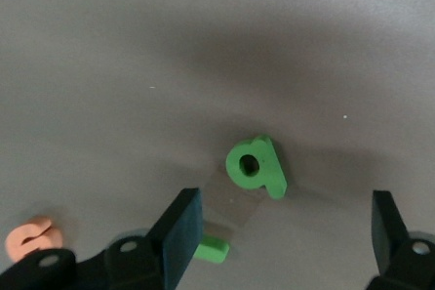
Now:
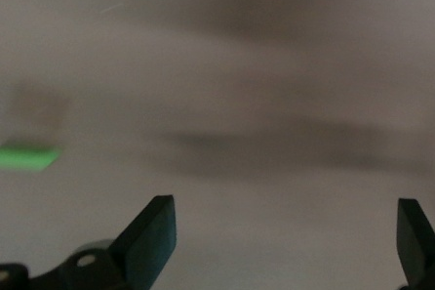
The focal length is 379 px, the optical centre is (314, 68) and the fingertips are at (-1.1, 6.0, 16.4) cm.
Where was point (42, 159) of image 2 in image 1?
[222, 251]
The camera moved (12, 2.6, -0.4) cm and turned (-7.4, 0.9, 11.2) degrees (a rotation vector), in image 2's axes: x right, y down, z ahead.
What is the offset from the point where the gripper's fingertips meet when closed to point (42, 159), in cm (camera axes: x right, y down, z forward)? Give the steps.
Match in image 1: (222, 251)
Lens distortion: small
Corrected for the turn = (222, 251) rotated by (7.4, -0.9, -11.2) degrees = (252, 208)
Parallax in x = 252 - 42 = 210 px
Pixels from centre = 252 - 314 = -62 px
Depth = (focal length · move right - pixels from centre · move ahead) / parallax = (379 · 12 - (-62) · (-0.4)) / 210 = (4548 - 24.8) / 210 = 4523.2 / 210 = 21.5 cm
Right of the camera ≈ -15.6 cm
Down from the camera ≈ 5.2 cm
Offset = (right, down, depth) - fingertips = (-15.6, 5.2, 21.5) - (-1.1, 6.0, 16.4) = (-14.5, -0.8, 5.1) cm
Would the fingertips close on that exact spot? no
